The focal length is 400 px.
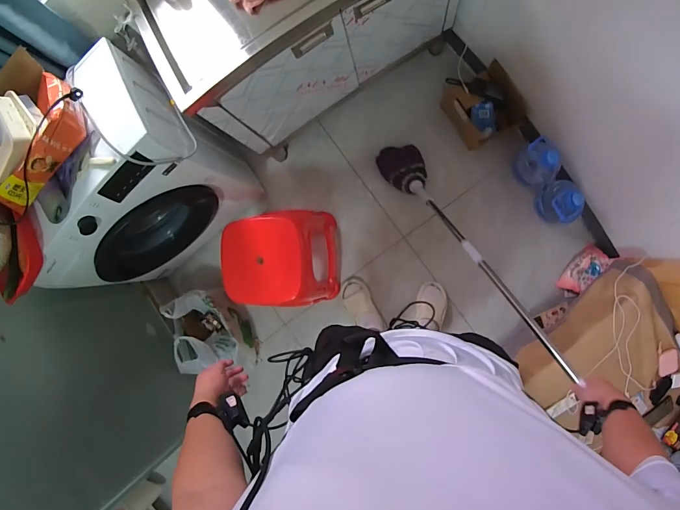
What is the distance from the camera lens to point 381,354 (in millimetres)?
472

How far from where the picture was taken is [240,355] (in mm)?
1360

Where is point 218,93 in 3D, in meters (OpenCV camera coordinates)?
(-0.289, -0.361, 0.830)

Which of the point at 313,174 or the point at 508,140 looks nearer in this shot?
the point at 508,140

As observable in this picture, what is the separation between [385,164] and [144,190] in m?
0.820

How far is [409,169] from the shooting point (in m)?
1.343

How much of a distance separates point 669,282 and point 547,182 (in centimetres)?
56.4

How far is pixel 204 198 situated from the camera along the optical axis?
1136 millimetres

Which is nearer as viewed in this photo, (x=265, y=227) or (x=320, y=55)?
(x=320, y=55)

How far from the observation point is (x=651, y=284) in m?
0.900

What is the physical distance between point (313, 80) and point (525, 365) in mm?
1033

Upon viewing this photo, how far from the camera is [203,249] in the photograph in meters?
1.477

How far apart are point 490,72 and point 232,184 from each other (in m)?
1.003

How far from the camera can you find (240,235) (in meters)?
1.111

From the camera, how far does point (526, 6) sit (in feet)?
2.728

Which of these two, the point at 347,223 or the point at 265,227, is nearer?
the point at 265,227

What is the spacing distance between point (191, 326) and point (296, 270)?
0.540 metres

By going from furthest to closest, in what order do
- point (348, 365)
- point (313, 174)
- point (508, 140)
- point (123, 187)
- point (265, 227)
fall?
1. point (313, 174)
2. point (508, 140)
3. point (265, 227)
4. point (123, 187)
5. point (348, 365)

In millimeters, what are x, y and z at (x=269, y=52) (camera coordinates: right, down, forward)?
(-171, -447, 804)

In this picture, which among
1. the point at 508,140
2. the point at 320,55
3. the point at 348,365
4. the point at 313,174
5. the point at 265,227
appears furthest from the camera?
the point at 313,174

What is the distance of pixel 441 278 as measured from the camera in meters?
1.386

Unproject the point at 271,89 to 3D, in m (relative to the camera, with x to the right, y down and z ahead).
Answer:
(-0.187, -0.423, 0.959)

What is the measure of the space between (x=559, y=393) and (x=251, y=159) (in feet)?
4.376
